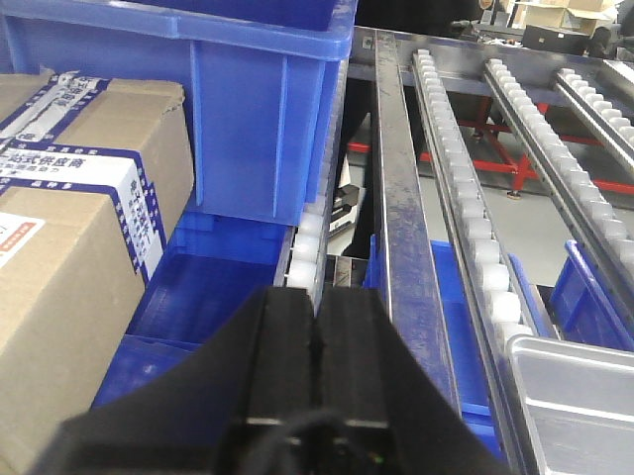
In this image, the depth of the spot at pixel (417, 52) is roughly 36.8 inches.
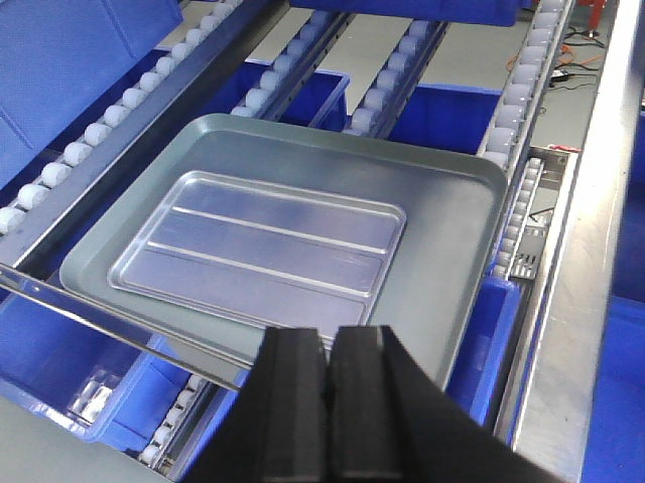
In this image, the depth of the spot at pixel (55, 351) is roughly 36.6 inches.
